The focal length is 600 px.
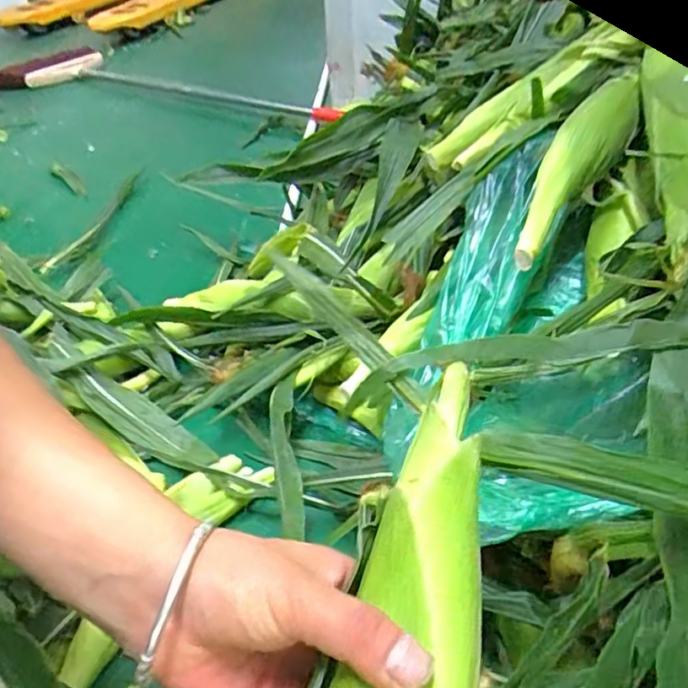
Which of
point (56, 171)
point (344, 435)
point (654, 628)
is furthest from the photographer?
point (56, 171)

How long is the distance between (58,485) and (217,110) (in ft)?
4.38

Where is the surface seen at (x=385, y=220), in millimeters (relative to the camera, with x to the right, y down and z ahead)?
(51, -152, 742)

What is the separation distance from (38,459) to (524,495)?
0.29 metres

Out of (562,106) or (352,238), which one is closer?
(562,106)

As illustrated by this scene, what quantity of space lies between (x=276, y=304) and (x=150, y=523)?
0.42 metres

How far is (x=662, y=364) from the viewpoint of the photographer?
1.120ft

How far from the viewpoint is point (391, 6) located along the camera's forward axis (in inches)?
43.10

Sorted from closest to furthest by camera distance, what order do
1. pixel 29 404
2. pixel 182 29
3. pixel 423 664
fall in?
pixel 423 664
pixel 29 404
pixel 182 29

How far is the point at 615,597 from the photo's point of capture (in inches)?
13.91

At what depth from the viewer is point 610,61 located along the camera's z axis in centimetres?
54.5

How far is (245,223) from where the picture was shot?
3.158 ft

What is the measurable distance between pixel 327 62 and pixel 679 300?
1199 mm

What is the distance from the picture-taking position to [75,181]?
3.854 feet

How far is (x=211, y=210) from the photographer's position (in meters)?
0.98

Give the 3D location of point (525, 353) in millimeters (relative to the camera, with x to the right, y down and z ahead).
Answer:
(103, 5, 341)

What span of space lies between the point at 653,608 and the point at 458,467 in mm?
165

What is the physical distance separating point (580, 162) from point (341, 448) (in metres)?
0.36

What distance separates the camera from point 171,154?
4.836ft

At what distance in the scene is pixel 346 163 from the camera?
0.85 m

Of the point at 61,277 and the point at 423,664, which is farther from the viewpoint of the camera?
the point at 61,277

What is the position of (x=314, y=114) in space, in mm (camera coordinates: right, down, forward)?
(-63, -484, 1271)

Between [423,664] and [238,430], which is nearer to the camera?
[423,664]
